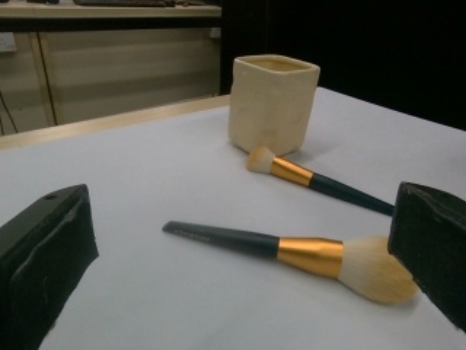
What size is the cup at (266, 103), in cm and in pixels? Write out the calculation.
Actual span ~ 9.8 cm
Edge pixels: (230, 98), (310, 110)
Apparent span = sqrt((310 - 230)**2 + (110 - 98)**2) = 81 px
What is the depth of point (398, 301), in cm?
21.5
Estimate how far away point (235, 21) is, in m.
1.36
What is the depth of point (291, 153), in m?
0.41
